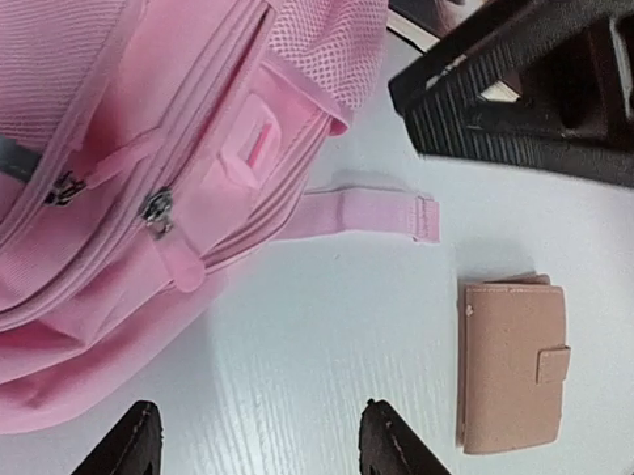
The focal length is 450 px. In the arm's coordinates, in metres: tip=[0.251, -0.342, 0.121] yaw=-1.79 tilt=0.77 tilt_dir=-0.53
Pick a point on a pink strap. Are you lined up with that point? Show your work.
Pink strap: at (349, 208)
Spot straight below the gripper: (198, 364)
Error right in the picture ≈ 0.083 m
Error up in the picture ≈ 0.084 m
Picture right, in the arm's axes = (cos(yaw), sin(yaw)) = (cos(-1.79), sin(-1.79)) = (-0.217, -0.976)
Picture up, in the arm's axes = (-sin(yaw), cos(yaw)) = (0.976, -0.217)
Move = error right · picture right + error up · picture up = 0.083 · (-0.217, -0.976) + 0.084 · (0.976, -0.217) = (0.064, -0.099) m
Target = tip + move = (0.251, -0.342) + (0.064, -0.099) = (0.315, -0.441) m
Distance to move = √(0.064² + (-0.099)²) = 0.118 m
Lined up (within 0.02 m)? 0.118 ≥ 0.02, so no
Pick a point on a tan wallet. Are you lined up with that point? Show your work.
Tan wallet: at (515, 359)
Spot straight below the gripper: (198, 364)
Error right in the picture ≈ 0.183 m
Error up in the picture ≈ -0.009 m
Picture right, in the arm's axes = (cos(yaw), sin(yaw)) = (cos(-1.79), sin(-1.79)) = (-0.217, -0.976)
Picture up, in the arm's axes = (-sin(yaw), cos(yaw)) = (0.976, -0.217)
Move = error right · picture right + error up · picture up = 0.183 · (-0.217, -0.976) + (-0.009) · (0.976, -0.217) = (-0.048, -0.177) m
Target = tip + move = (0.251, -0.342) + (-0.048, -0.177) = (0.203, -0.519) m
Distance to move = √((-0.048)² + (-0.177)²) = 0.183 m
Lined up (within 0.02 m)? 0.183 ≥ 0.02, so no
